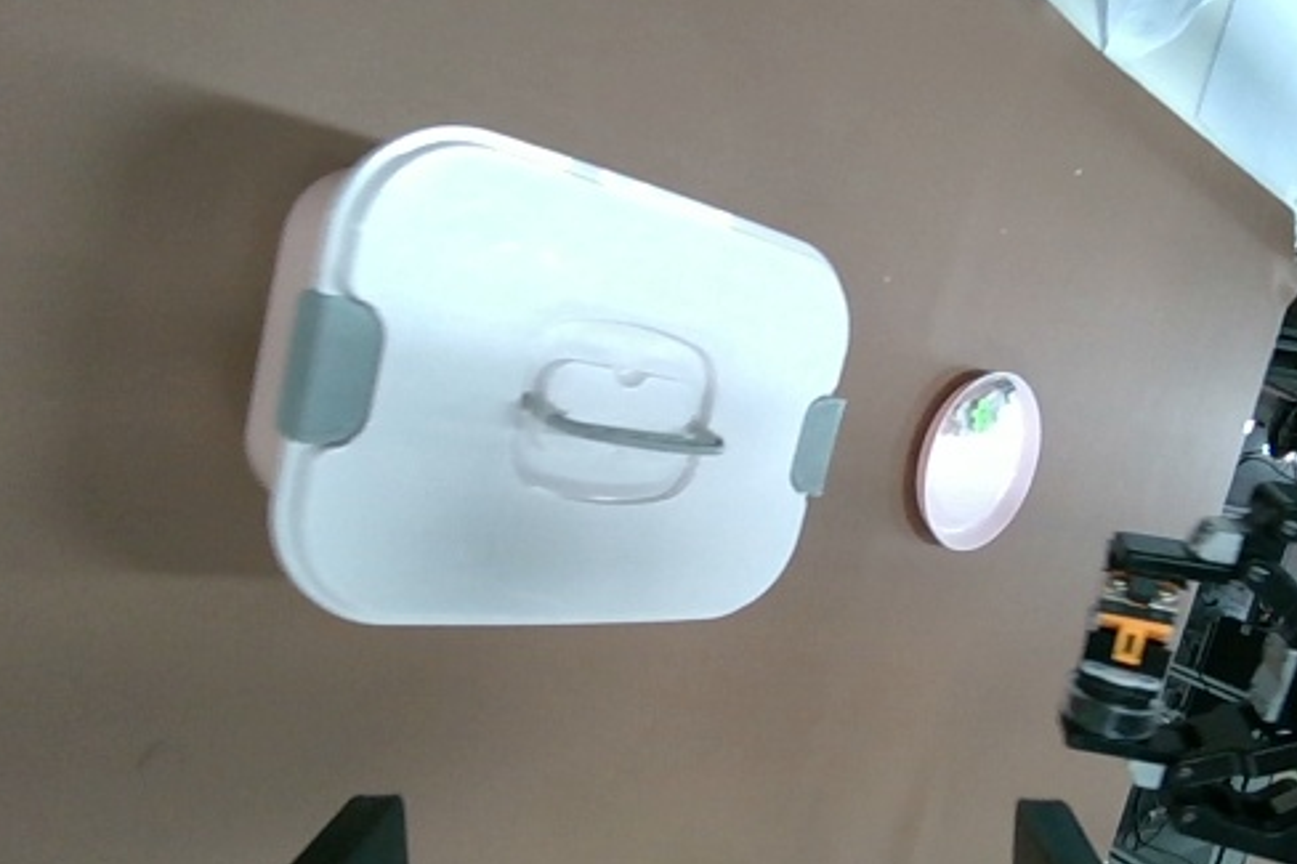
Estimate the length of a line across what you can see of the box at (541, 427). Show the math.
True size ~ 24.0 cm
Edges: (503, 626), (591, 167)
Size in the image = sqrt((591 - 503)**2 + (626 - 167)**2) = 467 px
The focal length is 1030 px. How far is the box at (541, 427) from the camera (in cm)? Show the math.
Depth = focal length * true size / size in the image = 1030 * 24.0 / 467 = 52.9 cm
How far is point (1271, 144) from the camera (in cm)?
135.0
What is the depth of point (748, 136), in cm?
75.8
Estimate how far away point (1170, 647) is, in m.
0.34
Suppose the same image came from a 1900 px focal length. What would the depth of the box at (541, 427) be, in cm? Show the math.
Depth = focal length * true size / size in the image = 1900 * 24.0 / 467 = 97.6 cm
